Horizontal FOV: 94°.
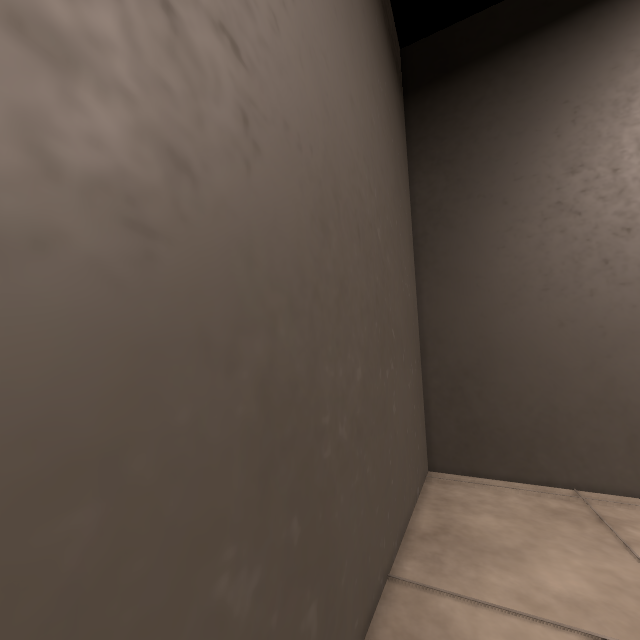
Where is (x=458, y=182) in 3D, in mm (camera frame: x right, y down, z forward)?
(801, -795, 1704)

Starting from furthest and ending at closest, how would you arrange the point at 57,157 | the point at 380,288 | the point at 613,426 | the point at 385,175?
1. the point at 613,426
2. the point at 385,175
3. the point at 380,288
4. the point at 57,157

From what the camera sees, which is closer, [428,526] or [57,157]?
[57,157]

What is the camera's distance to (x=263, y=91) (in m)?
0.407

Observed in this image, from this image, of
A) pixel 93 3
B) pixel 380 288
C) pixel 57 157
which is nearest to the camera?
pixel 57 157

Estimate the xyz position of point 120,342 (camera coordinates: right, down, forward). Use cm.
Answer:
(-14.2, 1.6, 20.9)

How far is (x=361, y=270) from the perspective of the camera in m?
0.757

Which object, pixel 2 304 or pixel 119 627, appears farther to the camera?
pixel 119 627

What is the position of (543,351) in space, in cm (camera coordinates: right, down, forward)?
(106.4, 15.0, 140.3)

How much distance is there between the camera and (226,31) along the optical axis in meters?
0.346

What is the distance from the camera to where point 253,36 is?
39.7cm

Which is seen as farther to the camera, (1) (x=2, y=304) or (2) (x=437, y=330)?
(2) (x=437, y=330)

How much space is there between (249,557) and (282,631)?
127mm

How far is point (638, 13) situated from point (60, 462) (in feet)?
8.777

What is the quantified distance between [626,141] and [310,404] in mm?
1993

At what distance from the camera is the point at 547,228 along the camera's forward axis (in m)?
1.476

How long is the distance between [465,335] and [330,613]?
1389mm

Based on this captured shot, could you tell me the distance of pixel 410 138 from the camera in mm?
1881

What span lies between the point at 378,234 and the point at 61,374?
36.06 inches

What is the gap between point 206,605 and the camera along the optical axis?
25.5cm

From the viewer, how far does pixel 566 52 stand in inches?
61.65

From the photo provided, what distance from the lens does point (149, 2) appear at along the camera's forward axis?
0.255 metres

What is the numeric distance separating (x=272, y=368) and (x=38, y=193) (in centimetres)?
26.2
